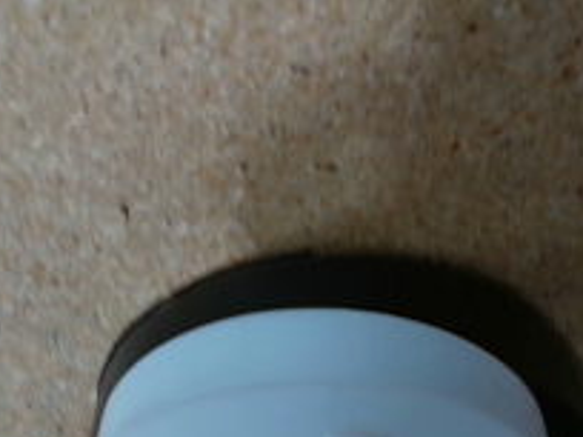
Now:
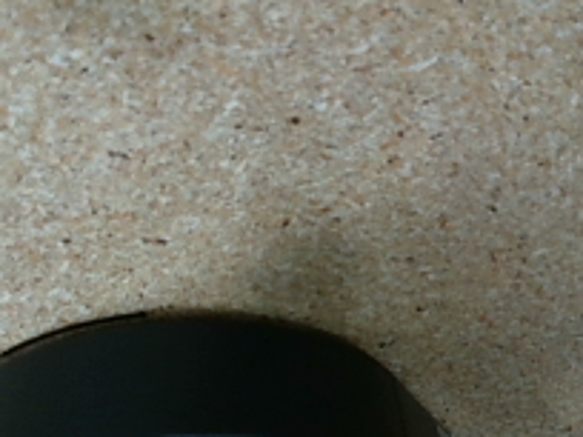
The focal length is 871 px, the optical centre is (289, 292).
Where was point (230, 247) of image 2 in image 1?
[398, 174]
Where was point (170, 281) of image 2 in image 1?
[337, 214]
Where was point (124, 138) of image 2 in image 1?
[307, 51]
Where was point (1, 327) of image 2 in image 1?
[175, 263]
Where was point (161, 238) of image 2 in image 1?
[332, 164]
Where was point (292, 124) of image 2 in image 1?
[469, 32]
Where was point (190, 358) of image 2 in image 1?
[357, 288]
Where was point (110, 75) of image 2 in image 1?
out of view
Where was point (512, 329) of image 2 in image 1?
out of view
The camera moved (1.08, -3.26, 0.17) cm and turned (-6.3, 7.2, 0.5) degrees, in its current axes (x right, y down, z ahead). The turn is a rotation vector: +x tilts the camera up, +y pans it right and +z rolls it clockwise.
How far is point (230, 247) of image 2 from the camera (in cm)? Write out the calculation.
In image 1: (398, 174)
Lens distortion: small
With the camera's turn undone = (398, 174) rotated by (6.3, -7.2, -0.5) degrees = (288, 75)
Disparity in y = 75 - 247 = -172 px
Pixels from centre = 75 - 292 = -217 px
Depth = (focal length * move down - pixels from centre * move ahead) / disparity = (871 * (-3.26) - (-217) * 0.17) / (-172) = (-2839.46 - (-36.89)) / (-172) = -2802.57 / (-172) = 16.3 cm
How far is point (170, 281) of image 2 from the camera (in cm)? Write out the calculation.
In image 1: (337, 214)
Lens distortion: small
With the camera's turn undone = (337, 214) rotated by (6.3, -7.2, -0.5) degrees = (226, 116)
Disparity in y = 116 - 281 = -165 px
Pixels from centre = 116 - 292 = -176 px
Depth = (focal length * move down - pixels from centre * move ahead) / disparity = (871 * (-3.26) - (-176) * 0.17) / (-165) = (-2839.46 - (-29.92)) / (-165) = -2809.54 / (-165) = 17.0 cm
